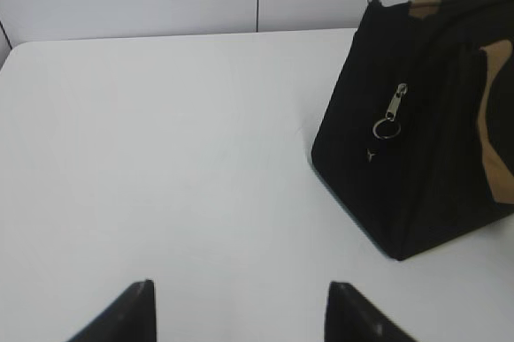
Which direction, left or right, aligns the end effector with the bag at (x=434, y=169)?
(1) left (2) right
2
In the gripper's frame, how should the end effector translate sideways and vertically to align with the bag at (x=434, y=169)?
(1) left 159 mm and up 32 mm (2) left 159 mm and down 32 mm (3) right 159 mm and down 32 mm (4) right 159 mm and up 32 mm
3
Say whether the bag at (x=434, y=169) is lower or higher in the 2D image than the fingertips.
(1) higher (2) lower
1
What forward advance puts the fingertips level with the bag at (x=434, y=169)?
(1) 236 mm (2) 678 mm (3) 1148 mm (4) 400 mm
1
